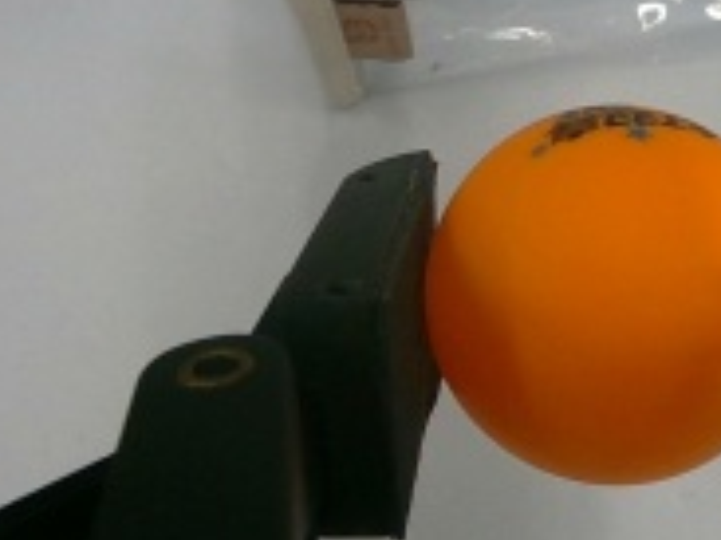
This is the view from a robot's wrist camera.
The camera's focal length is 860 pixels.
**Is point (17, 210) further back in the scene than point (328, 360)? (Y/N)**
Y

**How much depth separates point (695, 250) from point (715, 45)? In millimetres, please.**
160

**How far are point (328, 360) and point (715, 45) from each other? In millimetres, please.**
211

